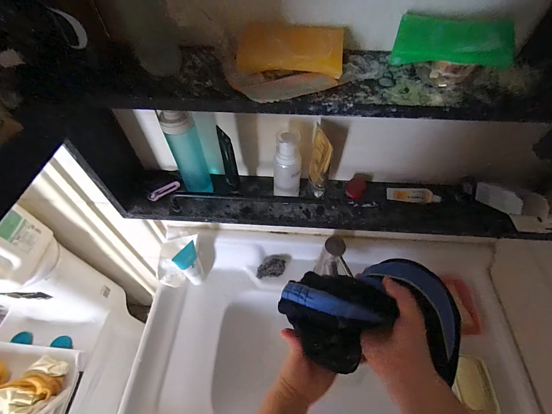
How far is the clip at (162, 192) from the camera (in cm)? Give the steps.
Endpoints: (148, 199), (179, 182)
Actual size: about 6.5 cm
Size in the image = sqrt((179 - 148)^2 + (199 - 182)^2) = 35 px
Focal length: about 280 px
Distance = focal length * actual size / size in the image = 280 * 6.5 / 35 = 52.0 cm
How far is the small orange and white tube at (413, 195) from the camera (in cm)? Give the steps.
Endpoints: (386, 196), (440, 197)
Actual size: about 9.5 cm
Size in the image = sqrt((440 - 386)^2 + (197 - 196)^2) = 54 px
Distance = focal length * actual size / size in the image = 280 * 9.5 / 54 = 49.3 cm
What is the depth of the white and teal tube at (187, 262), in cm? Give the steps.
Endpoints: (177, 253), (203, 280)
Actual size: about 9.0 cm
Size in the image = sqrt((203 - 177)^2 + (280 - 253)^2) = 37 px
Distance = focal length * actual size / size in the image = 280 * 9.0 / 37 = 68.1 cm
